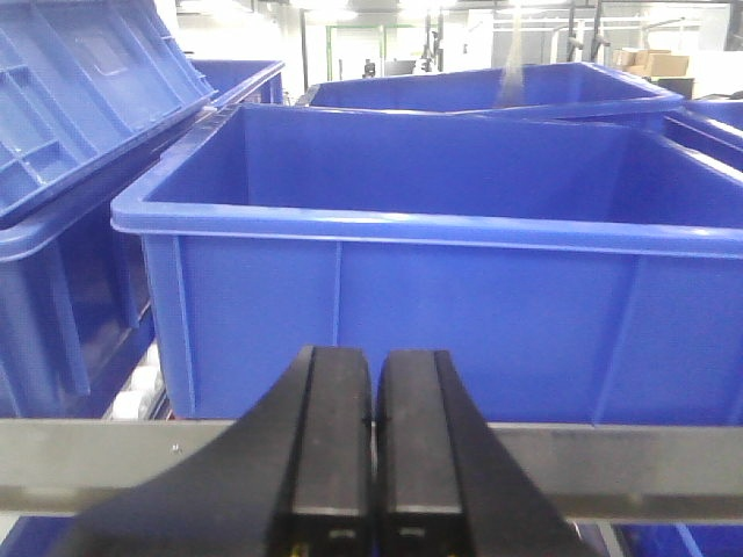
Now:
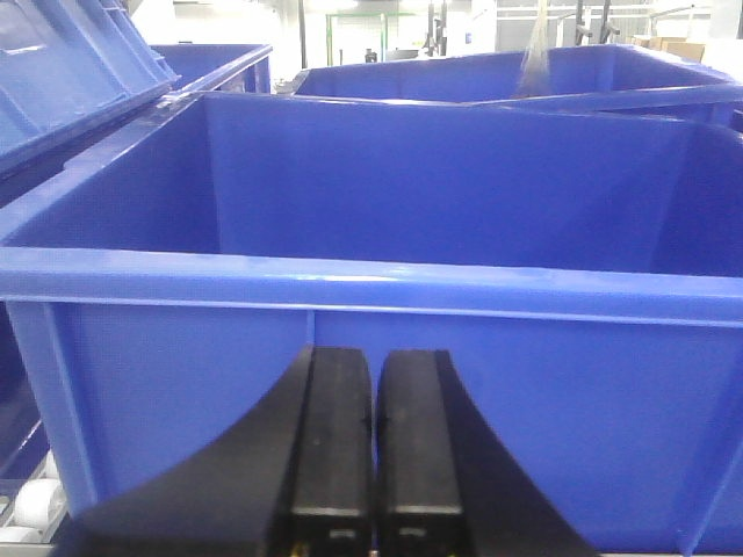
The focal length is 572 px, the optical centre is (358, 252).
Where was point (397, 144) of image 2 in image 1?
[395, 145]
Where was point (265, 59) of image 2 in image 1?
[278, 74]
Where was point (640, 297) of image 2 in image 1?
[544, 232]
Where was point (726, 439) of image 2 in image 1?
[613, 335]
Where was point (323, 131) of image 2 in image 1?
[336, 134]
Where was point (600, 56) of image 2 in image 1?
[570, 72]
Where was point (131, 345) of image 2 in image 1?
[224, 266]
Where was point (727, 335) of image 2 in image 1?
[605, 260]
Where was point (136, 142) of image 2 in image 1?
[204, 141]
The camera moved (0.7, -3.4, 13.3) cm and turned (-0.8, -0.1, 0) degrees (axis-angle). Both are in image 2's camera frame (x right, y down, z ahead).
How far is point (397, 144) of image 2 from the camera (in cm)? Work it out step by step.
In image 1: (395, 145)
Lens distortion: small
With the camera's turn undone = (395, 145) rotated by (0.8, 0.1, 0) degrees = (396, 137)
Parallax in y = 137 - 144 = -7 px, too small to triangulate
Depth by eye ≈ 53.0 cm
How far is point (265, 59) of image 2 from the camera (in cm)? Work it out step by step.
In image 1: (278, 74)
Lens distortion: small
With the camera's turn undone = (278, 74) rotated by (0.8, 0.1, 0) degrees = (279, 65)
Parallax in x = 279 - 265 = 14 px
Pixels from centre = 279 - 358 = -79 px
Depth = (focal length × move right - pixels from centre × move ahead) / parallax = (572 × 0.7 - (-79) × 13.3) / 14 = (400.4 - (-1050.7)) / 14 = 1451.1 / 14 = 103.6 cm
